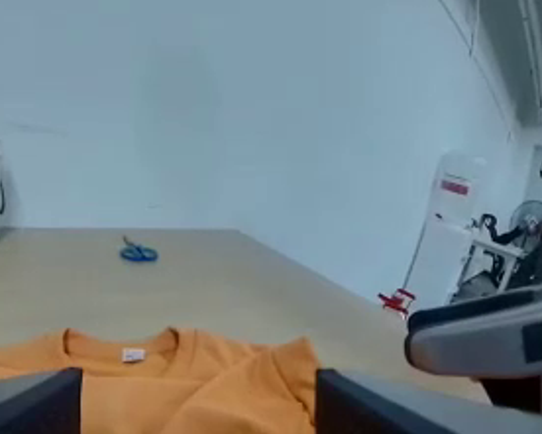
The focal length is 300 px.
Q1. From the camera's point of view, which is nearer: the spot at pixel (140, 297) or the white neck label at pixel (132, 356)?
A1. white neck label at pixel (132, 356)

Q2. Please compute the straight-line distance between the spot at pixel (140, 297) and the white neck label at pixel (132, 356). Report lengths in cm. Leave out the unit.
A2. 15.2

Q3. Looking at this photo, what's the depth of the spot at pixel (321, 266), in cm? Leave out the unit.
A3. 127.1

